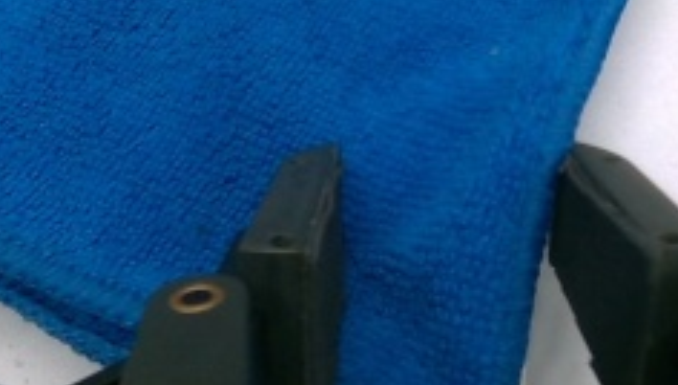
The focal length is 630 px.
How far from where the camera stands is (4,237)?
0.10m

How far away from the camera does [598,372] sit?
0.08 meters

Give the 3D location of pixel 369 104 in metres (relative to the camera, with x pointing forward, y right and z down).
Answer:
(0.109, 0.005, -0.015)

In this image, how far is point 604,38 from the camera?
0.11m

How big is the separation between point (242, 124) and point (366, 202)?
2.8 cm

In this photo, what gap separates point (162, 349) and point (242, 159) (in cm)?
5.0

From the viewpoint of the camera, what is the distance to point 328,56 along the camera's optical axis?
0.382ft

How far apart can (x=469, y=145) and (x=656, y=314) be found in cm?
4.1

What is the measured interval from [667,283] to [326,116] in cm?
6.2

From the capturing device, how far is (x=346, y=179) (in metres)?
0.10

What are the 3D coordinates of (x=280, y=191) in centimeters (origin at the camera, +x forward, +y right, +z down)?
(8.7, -0.8, 0.0)

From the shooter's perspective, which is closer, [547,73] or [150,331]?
[150,331]

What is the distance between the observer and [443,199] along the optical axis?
9.5 centimetres

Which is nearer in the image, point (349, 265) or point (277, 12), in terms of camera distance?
point (349, 265)

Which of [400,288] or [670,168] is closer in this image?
[400,288]

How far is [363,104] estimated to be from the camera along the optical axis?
0.11 m

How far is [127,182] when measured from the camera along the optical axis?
11.0cm

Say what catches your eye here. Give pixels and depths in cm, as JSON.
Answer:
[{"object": "blue cloth", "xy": [211, 15], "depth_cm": 12.5}]
